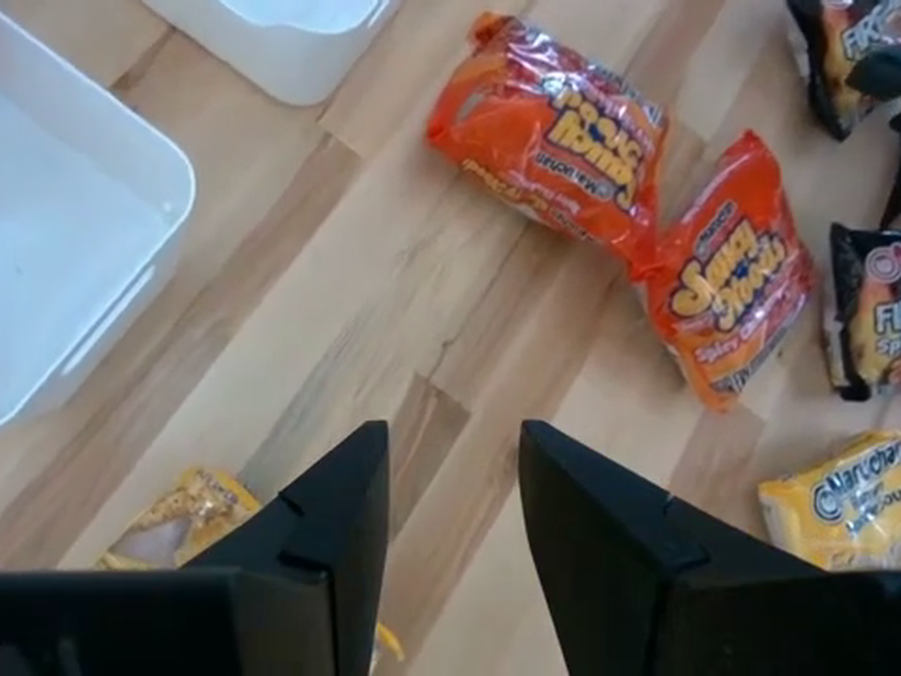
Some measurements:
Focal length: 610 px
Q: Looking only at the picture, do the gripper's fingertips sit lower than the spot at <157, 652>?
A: no
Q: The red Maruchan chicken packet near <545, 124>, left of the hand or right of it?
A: right
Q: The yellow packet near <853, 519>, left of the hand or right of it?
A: right
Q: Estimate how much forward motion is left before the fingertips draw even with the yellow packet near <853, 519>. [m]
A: 0.207 m
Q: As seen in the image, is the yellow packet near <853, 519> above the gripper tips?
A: no
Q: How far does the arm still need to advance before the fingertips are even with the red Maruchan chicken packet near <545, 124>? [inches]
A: 10.1 in
